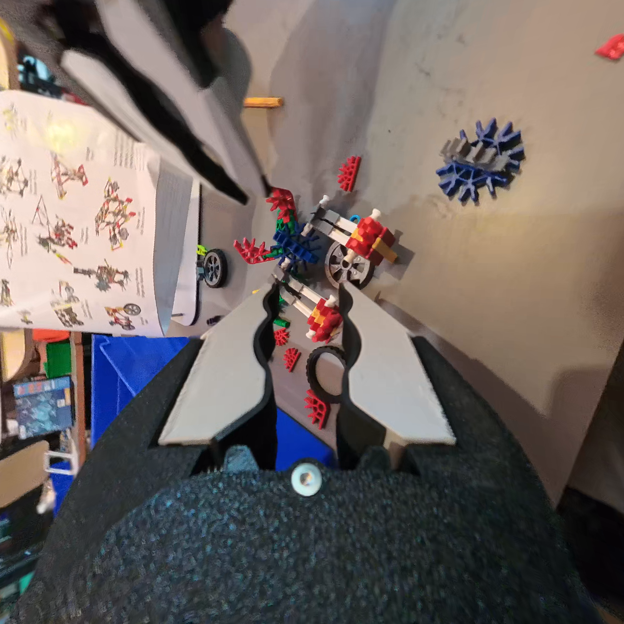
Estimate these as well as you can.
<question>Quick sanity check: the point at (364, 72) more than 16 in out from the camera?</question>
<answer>No</answer>
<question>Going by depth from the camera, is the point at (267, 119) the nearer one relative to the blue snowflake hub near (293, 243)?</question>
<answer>No</answer>
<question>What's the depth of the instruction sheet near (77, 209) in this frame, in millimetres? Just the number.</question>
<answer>206</answer>
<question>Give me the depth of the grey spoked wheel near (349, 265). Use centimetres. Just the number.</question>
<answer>19</answer>
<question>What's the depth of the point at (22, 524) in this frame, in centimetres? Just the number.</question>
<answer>159</answer>
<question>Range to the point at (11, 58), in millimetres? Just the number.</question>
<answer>219</answer>
